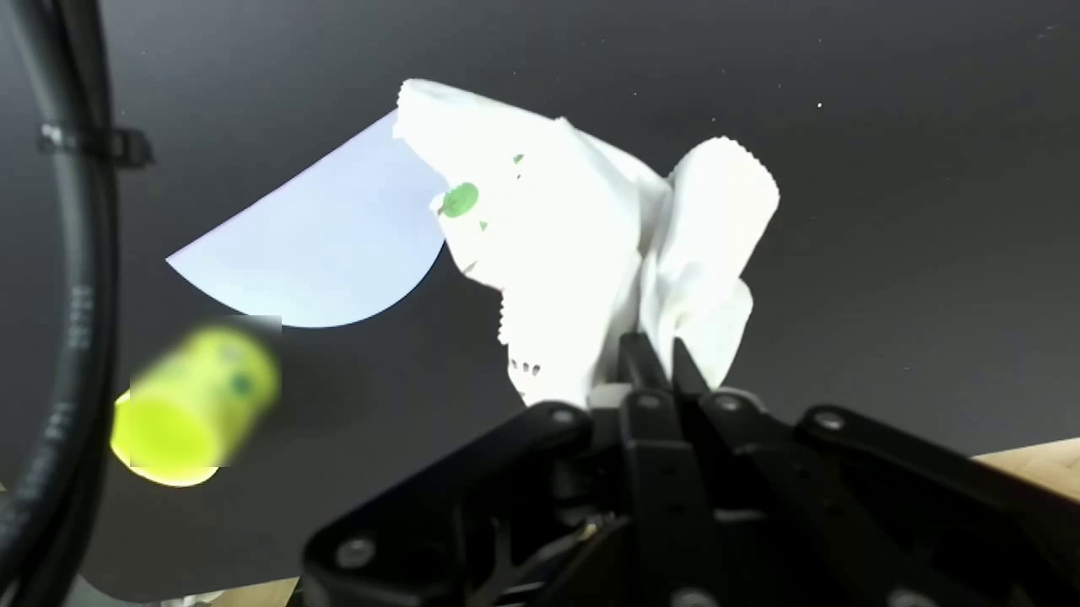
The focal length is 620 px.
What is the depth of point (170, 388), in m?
0.450
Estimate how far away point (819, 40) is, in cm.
39.5
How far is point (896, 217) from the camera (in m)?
0.444
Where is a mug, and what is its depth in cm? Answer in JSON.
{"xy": [193, 403], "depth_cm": 45.0}
